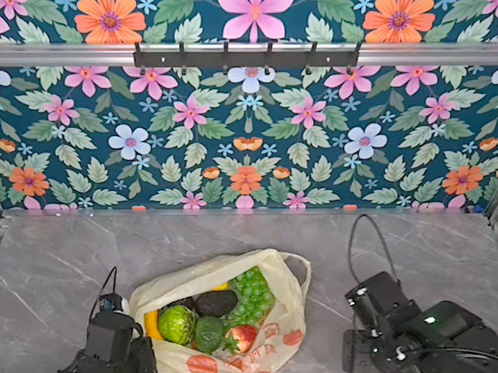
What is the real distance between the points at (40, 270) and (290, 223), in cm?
56.5
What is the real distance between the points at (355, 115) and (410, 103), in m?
0.11
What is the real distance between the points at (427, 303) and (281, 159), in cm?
43.3
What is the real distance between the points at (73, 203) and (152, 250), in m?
0.25
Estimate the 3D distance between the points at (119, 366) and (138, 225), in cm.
50.5
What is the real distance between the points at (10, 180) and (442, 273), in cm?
97.9
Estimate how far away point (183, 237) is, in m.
1.20
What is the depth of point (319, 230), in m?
1.21
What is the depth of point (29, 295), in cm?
108.6
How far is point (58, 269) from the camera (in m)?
1.14
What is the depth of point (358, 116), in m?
1.08
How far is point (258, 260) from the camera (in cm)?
99.7
